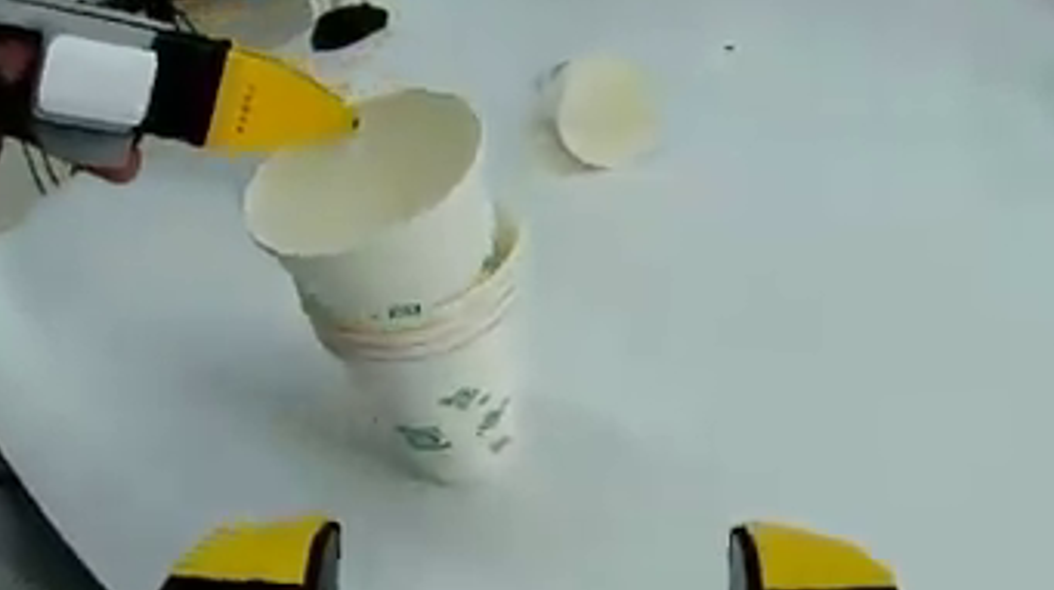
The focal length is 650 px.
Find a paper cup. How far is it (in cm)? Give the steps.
Pixel: (378, 217)
Endpoints: (293, 272), (480, 158)
Size in pixels = sqrt((480 - 293)**2 + (272 - 158)**2) = 219 px
Actual size ~ 5.8 cm
Depth = focal length * actual size / size in pixels = 650 * 5.8 / 219 = 17.2 cm
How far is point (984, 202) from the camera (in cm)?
34.6
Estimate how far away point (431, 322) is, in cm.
17.9
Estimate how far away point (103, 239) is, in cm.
41.7
